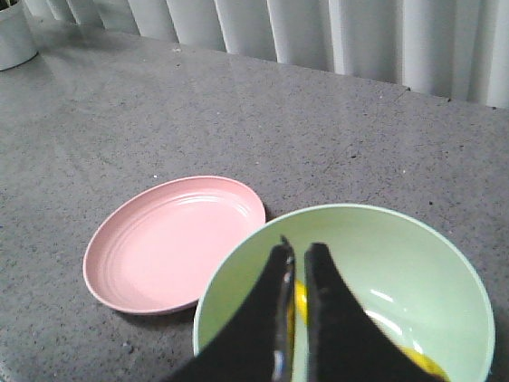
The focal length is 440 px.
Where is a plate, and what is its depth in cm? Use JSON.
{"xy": [172, 242], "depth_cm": 50.7}
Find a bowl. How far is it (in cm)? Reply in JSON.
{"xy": [398, 255], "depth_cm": 36.2}
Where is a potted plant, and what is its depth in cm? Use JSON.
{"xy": [14, 20], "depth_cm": 107.1}
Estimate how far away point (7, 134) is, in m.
0.805
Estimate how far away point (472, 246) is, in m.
0.440
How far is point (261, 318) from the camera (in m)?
0.079
